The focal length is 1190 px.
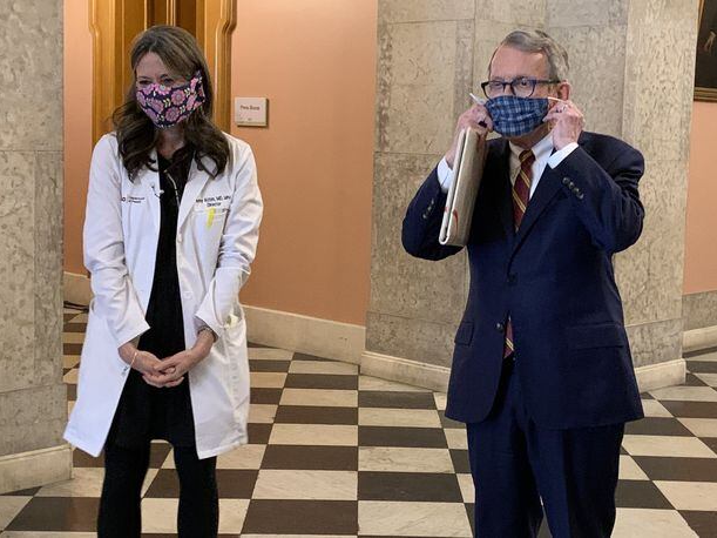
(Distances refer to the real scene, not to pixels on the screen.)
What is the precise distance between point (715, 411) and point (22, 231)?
13.2 ft

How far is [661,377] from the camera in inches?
289

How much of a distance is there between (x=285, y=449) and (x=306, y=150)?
2910 mm

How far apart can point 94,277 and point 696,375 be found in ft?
17.6

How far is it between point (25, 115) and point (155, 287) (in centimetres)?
177

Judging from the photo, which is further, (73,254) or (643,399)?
(73,254)

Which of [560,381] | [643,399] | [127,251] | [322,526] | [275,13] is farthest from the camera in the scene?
[275,13]

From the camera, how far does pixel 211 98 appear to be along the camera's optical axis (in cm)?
343

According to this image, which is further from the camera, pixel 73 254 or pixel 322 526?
pixel 73 254

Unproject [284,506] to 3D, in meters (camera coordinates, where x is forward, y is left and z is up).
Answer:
(4.86, 0.30, -0.97)

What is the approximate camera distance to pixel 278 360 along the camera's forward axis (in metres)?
7.93

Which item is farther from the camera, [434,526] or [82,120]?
[82,120]

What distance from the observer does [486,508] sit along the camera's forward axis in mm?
2966

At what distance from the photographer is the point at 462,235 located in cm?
282

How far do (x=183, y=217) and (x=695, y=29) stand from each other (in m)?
4.90

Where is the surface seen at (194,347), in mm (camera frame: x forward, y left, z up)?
(3276, 450, -214)

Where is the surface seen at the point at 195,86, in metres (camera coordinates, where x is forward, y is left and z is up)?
(3.29, 0.45, 0.50)

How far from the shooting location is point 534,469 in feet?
9.54

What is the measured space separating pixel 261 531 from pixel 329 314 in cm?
357

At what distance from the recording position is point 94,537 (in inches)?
174

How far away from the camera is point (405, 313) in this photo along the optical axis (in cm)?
716

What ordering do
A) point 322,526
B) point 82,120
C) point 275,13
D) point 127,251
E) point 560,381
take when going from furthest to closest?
point 82,120 → point 275,13 → point 322,526 → point 127,251 → point 560,381

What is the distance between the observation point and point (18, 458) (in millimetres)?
4944
